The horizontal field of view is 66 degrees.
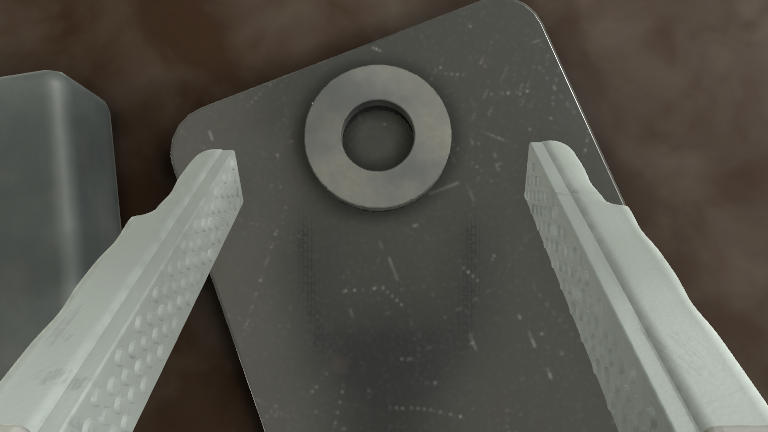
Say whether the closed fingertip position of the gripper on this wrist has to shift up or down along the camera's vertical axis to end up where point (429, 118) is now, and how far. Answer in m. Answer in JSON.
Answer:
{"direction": "up", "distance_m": 0.027}

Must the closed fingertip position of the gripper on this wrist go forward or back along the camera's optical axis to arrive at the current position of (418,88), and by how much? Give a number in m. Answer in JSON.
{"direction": "forward", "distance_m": 0.075}

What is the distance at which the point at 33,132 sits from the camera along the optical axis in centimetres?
22.4

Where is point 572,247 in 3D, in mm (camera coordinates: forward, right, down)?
(122, 39, 6)

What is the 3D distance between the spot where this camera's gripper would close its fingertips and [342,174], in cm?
7.2

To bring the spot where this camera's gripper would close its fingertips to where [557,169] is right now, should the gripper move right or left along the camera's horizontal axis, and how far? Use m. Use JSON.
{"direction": "right", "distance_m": 0.043}

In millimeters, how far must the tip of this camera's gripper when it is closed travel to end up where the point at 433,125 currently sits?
79

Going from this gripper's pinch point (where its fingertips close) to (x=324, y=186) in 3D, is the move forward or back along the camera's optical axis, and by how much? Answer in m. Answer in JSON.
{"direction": "forward", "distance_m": 0.072}

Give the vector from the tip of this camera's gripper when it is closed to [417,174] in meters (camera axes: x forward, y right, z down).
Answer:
(0.070, 0.014, -0.004)

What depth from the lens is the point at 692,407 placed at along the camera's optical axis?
7.9 centimetres

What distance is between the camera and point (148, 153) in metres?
0.268

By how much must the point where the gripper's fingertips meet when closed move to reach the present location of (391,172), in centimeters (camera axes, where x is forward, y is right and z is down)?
(7.0, 0.4, -0.5)

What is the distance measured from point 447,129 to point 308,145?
0.186 ft

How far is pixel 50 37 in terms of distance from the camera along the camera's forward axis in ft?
0.908

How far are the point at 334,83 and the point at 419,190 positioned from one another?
0.057m

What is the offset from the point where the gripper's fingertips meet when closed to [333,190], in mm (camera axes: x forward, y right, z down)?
(70, -20, 2)

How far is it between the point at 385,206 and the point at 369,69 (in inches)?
2.27

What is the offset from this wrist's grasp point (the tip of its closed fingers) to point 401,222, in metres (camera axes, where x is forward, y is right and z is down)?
(0.075, 0.008, 0.015)

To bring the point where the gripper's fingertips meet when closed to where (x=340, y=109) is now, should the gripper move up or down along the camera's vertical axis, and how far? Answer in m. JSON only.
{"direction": "up", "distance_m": 0.031}

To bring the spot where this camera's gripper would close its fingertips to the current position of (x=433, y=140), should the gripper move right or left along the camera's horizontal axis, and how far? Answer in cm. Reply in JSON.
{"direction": "right", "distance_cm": 2.1}
